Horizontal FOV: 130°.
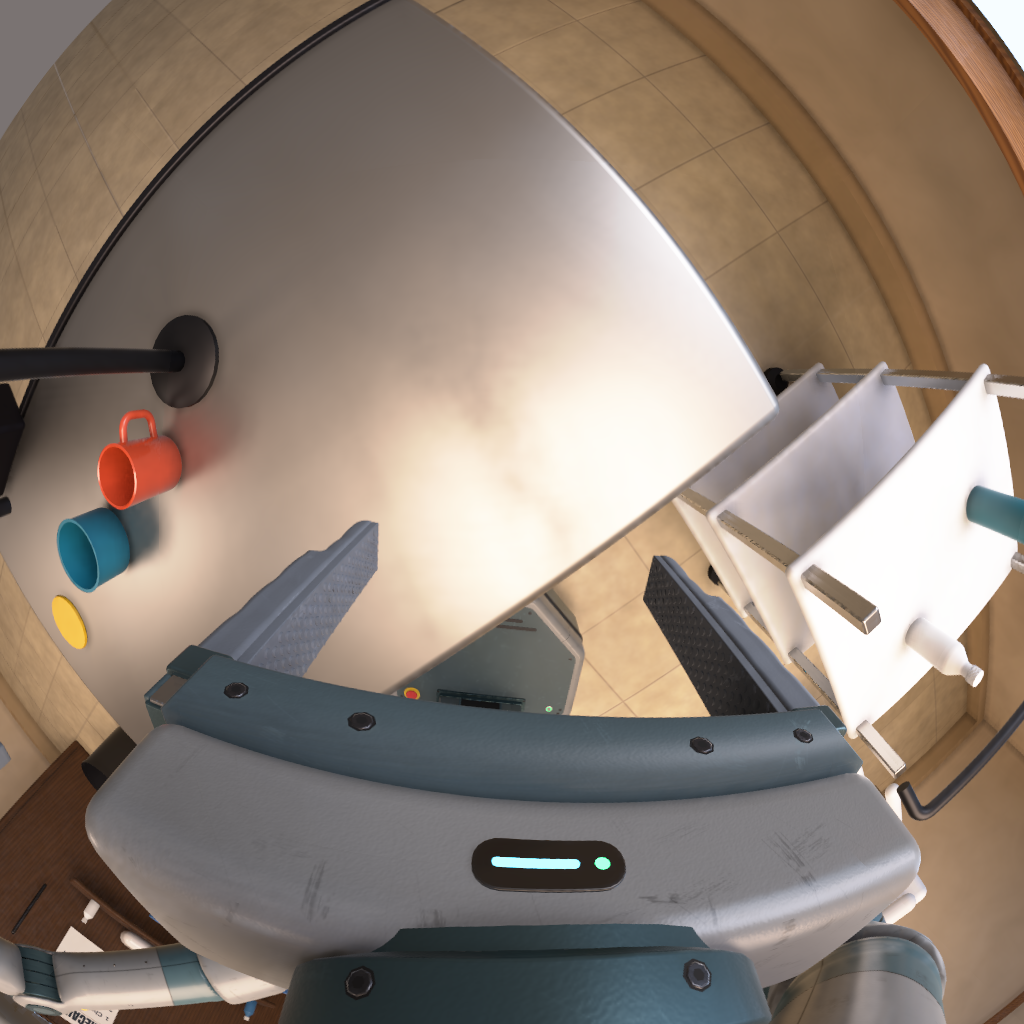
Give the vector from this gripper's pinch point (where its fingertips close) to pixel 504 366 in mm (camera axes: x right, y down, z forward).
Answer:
(-9, -176, 248)

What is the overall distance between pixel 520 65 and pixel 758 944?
177.0 cm

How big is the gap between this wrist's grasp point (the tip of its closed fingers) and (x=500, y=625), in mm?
988

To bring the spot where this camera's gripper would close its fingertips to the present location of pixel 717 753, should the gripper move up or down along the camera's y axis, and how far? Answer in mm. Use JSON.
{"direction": "down", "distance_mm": 18}

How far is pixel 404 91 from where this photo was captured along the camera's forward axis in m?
0.359

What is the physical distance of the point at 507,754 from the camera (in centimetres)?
6.3

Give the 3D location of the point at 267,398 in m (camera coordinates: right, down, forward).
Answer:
(-0.284, -0.132, 0.459)

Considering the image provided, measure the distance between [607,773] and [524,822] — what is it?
0.056 ft

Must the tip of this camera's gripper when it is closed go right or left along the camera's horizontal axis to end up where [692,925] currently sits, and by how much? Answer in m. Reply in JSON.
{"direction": "right", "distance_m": 0.020}

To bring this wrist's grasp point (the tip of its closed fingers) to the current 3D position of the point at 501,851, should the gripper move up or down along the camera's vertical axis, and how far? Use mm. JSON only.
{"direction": "down", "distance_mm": 18}

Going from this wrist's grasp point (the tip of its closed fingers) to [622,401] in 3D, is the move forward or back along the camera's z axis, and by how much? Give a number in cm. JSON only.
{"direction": "forward", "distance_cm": 25.7}

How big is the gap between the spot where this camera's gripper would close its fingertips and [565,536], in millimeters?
302

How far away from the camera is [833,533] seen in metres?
0.527

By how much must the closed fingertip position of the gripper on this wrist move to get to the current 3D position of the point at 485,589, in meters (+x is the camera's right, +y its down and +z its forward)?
(-0.032, 0.067, 0.313)

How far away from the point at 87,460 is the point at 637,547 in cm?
140.1

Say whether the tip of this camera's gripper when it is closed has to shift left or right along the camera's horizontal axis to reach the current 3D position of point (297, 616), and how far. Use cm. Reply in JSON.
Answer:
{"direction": "left", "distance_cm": 6.3}

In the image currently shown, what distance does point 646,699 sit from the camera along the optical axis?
153.7cm

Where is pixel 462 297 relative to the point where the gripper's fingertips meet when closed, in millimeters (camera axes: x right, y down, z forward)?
(-53, -250, 228)

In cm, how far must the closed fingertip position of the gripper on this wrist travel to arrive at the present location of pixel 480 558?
30.7

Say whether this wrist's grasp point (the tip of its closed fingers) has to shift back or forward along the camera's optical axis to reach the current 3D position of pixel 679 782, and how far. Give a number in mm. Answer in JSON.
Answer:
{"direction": "back", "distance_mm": 148}
